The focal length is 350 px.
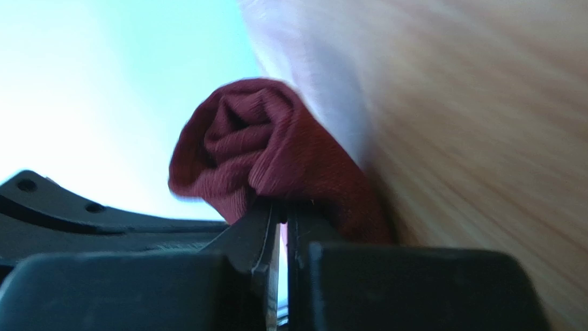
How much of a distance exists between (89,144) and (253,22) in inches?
15.74

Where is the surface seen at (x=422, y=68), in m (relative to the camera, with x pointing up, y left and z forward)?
(0.019, -0.024, 0.066)

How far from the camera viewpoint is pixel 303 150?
4.84 inches

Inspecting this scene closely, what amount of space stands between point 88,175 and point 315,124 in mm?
610

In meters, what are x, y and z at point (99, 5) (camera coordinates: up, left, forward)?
(0.234, 0.285, 0.484)

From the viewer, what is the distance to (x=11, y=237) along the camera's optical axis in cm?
13.5

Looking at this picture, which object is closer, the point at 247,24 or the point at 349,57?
the point at 349,57

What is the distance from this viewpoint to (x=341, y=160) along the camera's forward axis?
126 millimetres

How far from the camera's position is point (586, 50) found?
35 mm

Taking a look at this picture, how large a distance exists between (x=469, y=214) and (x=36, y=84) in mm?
641

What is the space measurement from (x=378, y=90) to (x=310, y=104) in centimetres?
10.7

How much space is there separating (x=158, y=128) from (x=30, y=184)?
44.6 centimetres

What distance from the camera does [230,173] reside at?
0.414 feet

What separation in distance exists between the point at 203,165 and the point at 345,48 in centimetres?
7.6

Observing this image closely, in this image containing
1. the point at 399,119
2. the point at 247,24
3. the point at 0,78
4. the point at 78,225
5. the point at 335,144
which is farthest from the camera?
the point at 0,78

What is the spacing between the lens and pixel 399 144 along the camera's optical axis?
9.0 cm

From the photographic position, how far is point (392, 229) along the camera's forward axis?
0.125m

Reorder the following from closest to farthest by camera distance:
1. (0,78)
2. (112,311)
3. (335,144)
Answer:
(112,311), (335,144), (0,78)

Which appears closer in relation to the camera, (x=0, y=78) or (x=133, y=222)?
(x=133, y=222)

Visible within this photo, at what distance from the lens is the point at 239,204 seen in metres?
0.124

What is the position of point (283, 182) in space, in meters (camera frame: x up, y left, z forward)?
(-0.006, 0.004, 0.121)

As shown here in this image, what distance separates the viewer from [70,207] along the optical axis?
0.517ft
